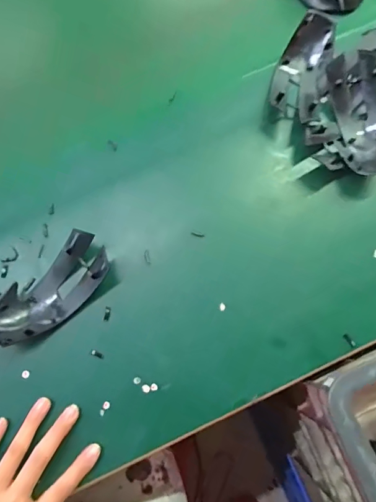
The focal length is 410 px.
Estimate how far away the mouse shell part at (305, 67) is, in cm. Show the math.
Edge pixels: (314, 12), (286, 116)
True span: about 11.1 cm
Span in pixels = sqrt((314 - 286)^2 + (116 - 12)^2) = 108 px
Depth = focal length * true span / span in pixels = 410 * 11.1 / 108 = 42.1 cm
